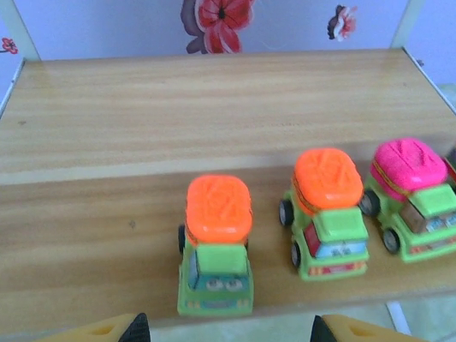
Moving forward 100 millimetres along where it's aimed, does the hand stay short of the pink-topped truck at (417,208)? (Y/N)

N.

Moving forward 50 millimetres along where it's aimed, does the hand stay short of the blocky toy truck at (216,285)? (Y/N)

N.

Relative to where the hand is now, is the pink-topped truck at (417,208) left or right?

Right.

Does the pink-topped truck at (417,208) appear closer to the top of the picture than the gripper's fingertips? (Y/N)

Y.

